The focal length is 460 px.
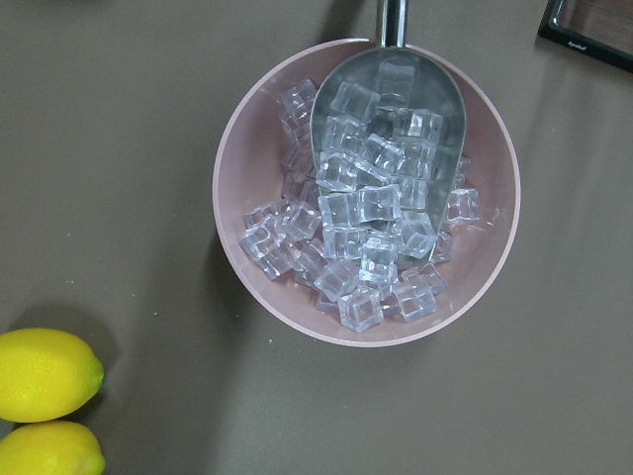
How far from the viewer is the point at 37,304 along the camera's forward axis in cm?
37.9

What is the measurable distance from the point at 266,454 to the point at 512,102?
368 millimetres

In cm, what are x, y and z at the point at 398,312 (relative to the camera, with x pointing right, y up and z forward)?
(5.6, -5.3, 31.8)

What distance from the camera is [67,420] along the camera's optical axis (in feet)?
1.239

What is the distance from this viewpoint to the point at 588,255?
399 millimetres

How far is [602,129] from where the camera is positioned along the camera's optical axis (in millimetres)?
402

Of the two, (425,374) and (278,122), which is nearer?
(278,122)

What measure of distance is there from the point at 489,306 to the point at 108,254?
326mm

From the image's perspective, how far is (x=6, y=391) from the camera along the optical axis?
1.039 feet

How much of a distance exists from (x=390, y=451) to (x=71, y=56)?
0.429 meters

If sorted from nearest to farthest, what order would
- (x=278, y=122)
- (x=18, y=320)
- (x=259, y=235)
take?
1. (x=259, y=235)
2. (x=278, y=122)
3. (x=18, y=320)

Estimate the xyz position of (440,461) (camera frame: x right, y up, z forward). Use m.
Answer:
(0.105, -0.193, 0.390)

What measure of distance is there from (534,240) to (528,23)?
192 mm

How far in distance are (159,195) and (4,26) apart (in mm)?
194

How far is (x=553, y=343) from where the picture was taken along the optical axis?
1.299 ft

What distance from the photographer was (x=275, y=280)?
13.14 inches

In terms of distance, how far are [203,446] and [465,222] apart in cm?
28.1

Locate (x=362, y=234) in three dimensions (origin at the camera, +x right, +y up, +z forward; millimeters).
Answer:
(30, 1, 307)

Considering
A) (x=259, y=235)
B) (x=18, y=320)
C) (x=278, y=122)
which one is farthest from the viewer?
(x=18, y=320)

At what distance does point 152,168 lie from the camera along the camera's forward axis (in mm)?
386

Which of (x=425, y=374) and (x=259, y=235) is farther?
(x=425, y=374)

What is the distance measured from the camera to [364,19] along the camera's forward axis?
39.6 cm

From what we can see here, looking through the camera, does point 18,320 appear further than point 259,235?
Yes
